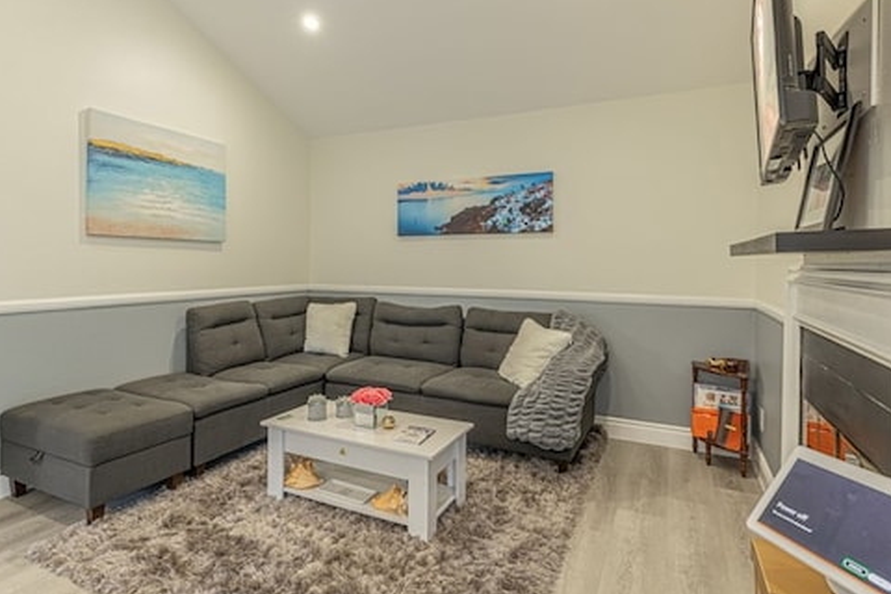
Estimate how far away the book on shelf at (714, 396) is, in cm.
309.6
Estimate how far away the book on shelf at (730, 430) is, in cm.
302.3
